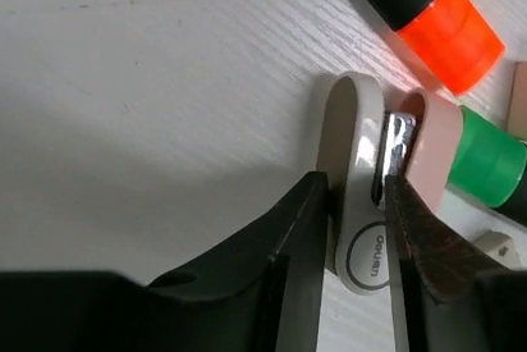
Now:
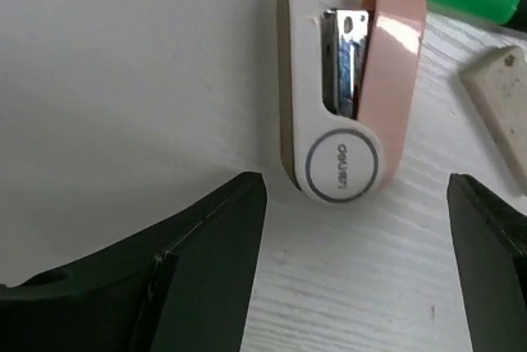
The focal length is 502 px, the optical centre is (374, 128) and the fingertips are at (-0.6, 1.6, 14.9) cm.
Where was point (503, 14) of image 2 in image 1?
[497, 200]
